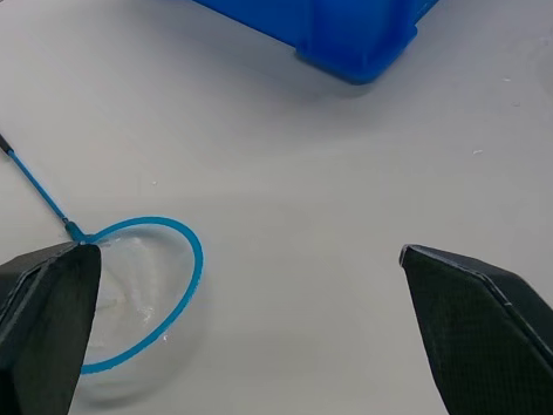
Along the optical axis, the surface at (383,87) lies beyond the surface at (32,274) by 0.181 meters.
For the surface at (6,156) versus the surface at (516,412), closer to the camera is the surface at (516,412).
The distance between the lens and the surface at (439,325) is 0.088 meters.
